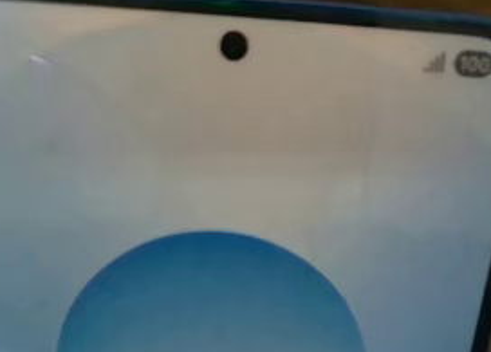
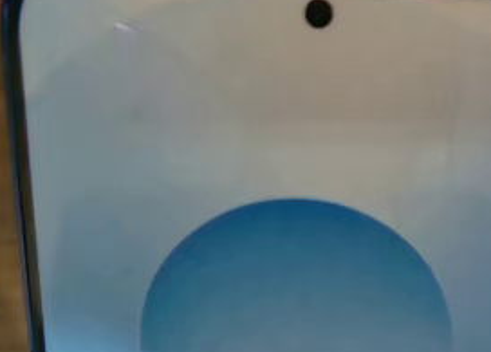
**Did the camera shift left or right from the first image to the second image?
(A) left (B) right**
A

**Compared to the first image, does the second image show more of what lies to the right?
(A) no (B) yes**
A

